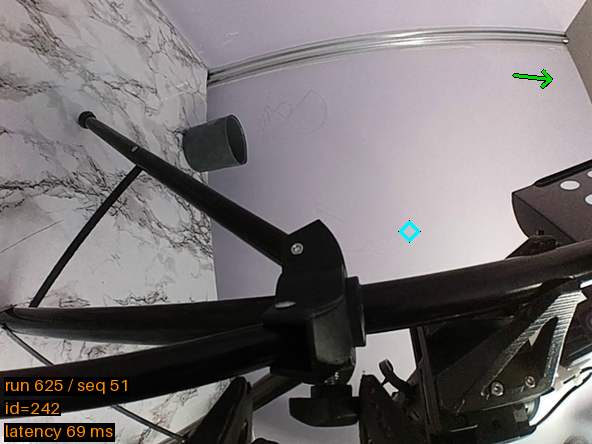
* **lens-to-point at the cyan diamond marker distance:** 22.5 inches.
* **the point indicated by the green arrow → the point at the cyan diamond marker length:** 22.2 inches.
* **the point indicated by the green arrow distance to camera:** 21.4 inches.
